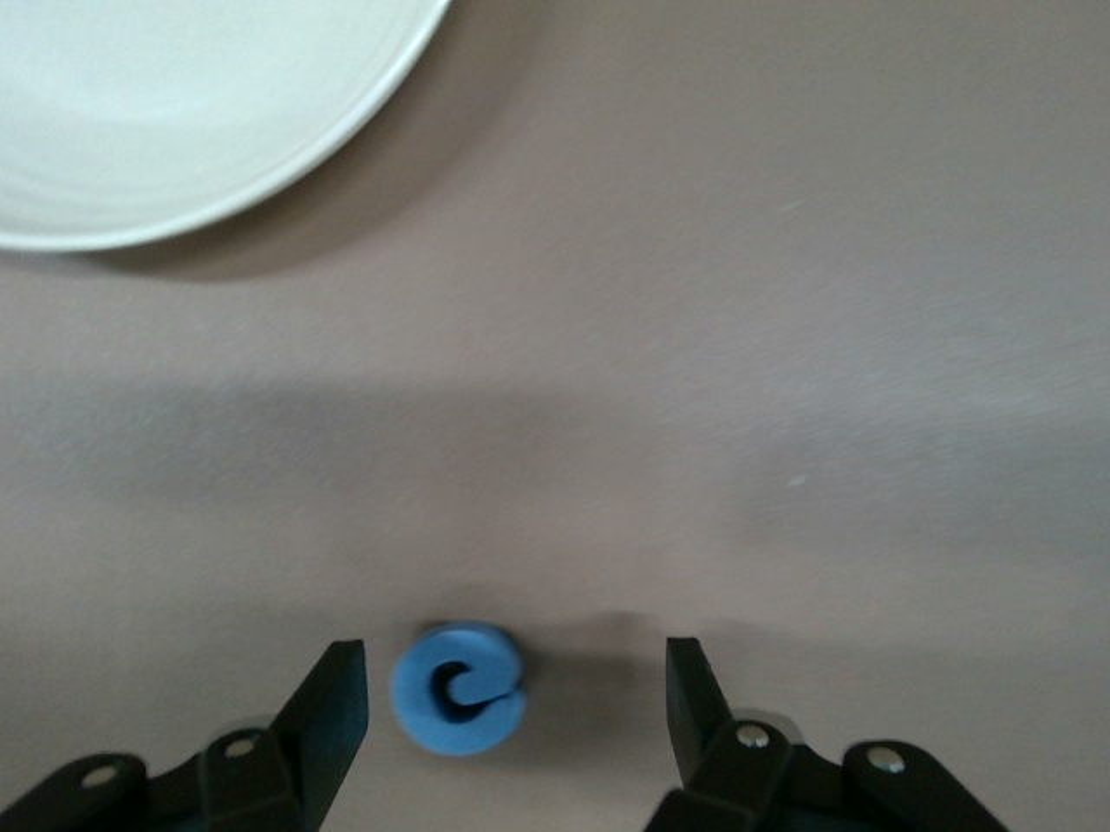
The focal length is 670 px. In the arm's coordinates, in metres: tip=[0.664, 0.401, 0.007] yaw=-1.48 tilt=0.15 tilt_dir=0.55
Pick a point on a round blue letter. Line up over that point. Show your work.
Round blue letter: at (458, 689)
Spot straight below the gripper: (516, 658)
Error right in the picture ≈ -0.014 m
Error up in the picture ≈ -0.007 m
Picture right, in the arm's axes = (cos(yaw), sin(yaw)) = (cos(-1.48), sin(-1.48)) = (0.091, -0.996)
Picture up, in the arm's axes = (-sin(yaw), cos(yaw)) = (0.996, 0.091)
Move = error right · picture right + error up · picture up = -0.014 · (0.091, -0.996) + (-0.007) · (0.996, 0.091) = (-0.008, 0.013) m
New position = tip + move = (0.664, 0.401) + (-0.008, 0.013) = (0.656, 0.414) m
Length of the move = √((-0.008)² + 0.013²) = 0.015 m
Lined up before moving (within 0.02 m)? 0.015 < 0.02, so yes
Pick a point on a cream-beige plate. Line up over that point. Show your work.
Cream-beige plate: at (172, 120)
Spot straight below the gripper: (516, 658)
Error right in the picture ≈ -0.090 m
Error up in the picture ≈ 0.141 m
Picture right, in the arm's axes = (cos(yaw), sin(yaw)) = (cos(-1.48), sin(-1.48)) = (0.091, -0.996)
Picture up, in the arm's axes = (-sin(yaw), cos(yaw)) = (0.996, 0.091)
Move = error right · picture right + error up · picture up = -0.090 · (0.091, -0.996) + 0.141 · (0.996, 0.091) = (0.132, 0.102) m
New position = tip + move = (0.664, 0.401) + (0.132, 0.102) = (0.796, 0.503) m
Length of the move = √(0.132² + 0.102²) = 0.167 m
Lined up before moving (within 0.02 m)? 0.167 ≥ 0.02, so no
